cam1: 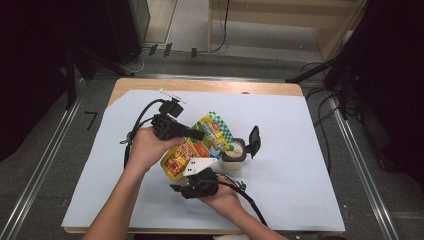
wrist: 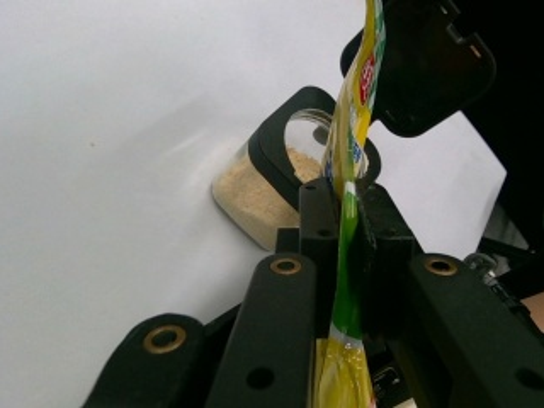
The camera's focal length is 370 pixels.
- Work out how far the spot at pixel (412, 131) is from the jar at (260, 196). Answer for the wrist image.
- Roughly 10.6 centimetres.
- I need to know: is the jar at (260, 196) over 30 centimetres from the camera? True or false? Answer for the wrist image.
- False.
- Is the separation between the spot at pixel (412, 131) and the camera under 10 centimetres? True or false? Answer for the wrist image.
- False.
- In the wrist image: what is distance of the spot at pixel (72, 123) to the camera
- Approximately 23.8 centimetres.
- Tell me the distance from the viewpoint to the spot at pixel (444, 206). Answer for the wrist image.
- Maybe 38.6 centimetres.
